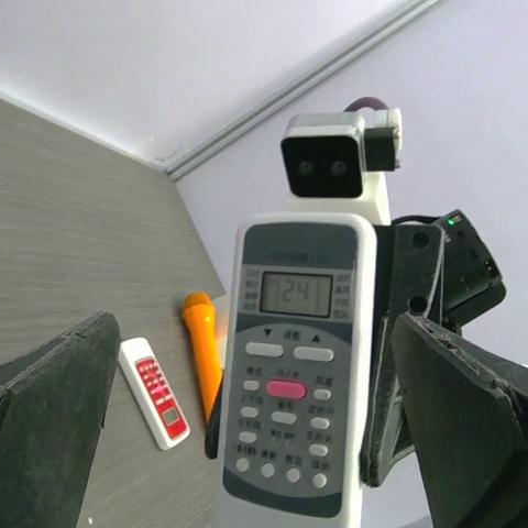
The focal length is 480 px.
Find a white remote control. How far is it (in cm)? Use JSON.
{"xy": [300, 334], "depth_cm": 16.7}
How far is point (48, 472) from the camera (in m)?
0.098
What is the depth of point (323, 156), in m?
0.247
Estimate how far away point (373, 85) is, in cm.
92.9
